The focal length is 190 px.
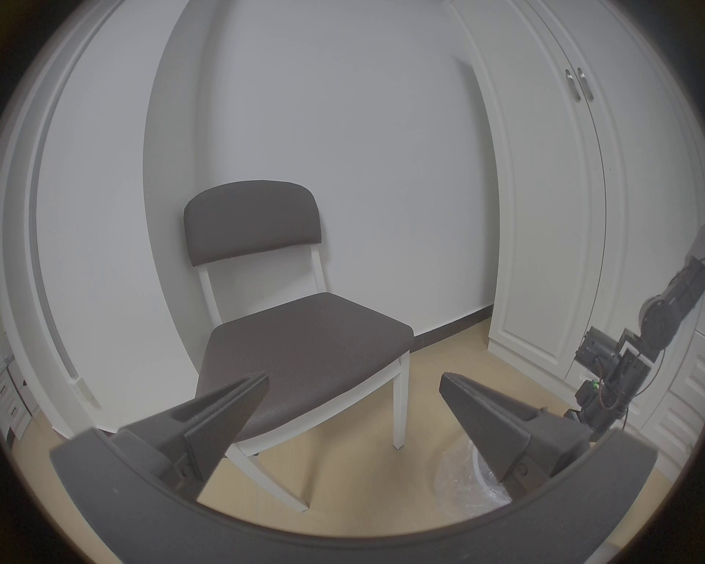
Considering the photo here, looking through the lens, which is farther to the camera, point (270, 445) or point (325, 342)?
point (325, 342)

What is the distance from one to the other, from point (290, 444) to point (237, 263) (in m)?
0.632

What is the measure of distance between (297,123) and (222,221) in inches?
16.59

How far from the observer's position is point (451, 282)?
0.885 m

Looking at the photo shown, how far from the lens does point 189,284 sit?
38.9 centimetres

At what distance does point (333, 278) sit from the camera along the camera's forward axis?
0.692m

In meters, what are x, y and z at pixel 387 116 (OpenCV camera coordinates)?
(0.136, -0.655, 0.588)

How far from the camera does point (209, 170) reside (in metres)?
0.464

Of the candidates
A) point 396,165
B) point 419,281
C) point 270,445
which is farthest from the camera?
point 419,281

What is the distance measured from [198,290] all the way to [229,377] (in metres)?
0.313

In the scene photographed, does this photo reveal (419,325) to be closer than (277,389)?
No

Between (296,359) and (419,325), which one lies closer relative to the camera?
(296,359)

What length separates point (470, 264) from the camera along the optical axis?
2.961 feet

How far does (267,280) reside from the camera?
0.607 metres

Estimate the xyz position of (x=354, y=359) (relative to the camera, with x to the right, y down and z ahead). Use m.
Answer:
(0.003, 0.118, 0.282)

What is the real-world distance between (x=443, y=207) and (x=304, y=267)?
0.648 m

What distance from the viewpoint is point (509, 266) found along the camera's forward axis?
61.8cm

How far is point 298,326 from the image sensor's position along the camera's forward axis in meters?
0.398

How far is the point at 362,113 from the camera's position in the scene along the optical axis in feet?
1.837

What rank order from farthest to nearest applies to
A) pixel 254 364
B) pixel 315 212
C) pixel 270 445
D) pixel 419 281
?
pixel 419 281 → pixel 315 212 → pixel 254 364 → pixel 270 445

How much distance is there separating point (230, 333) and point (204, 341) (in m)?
0.104

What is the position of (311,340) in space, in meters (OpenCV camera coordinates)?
(-0.079, 0.108, 0.342)

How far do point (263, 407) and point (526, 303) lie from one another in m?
0.866
